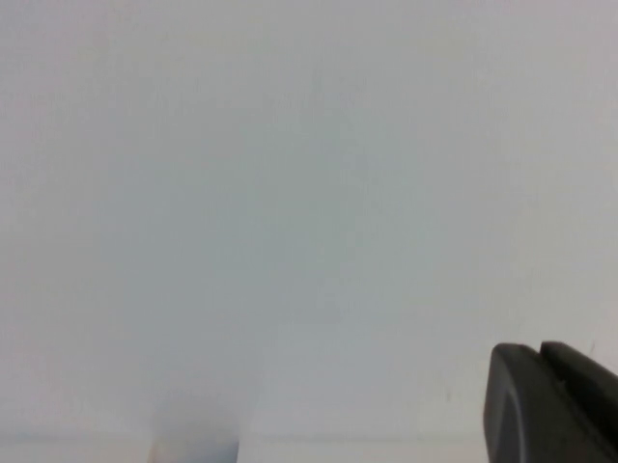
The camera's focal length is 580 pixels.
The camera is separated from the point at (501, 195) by 45.9 cm.
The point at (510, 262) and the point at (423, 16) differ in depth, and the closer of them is the point at (423, 16).
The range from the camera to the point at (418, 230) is 46.7 cm.
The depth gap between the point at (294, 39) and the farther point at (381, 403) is 11.2 cm.
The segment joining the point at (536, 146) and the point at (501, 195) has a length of 4.4 cm.
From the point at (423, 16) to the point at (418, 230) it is 15.9 cm.
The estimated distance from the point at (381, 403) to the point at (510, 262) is 16.7 cm.
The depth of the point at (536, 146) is 44.6 cm.
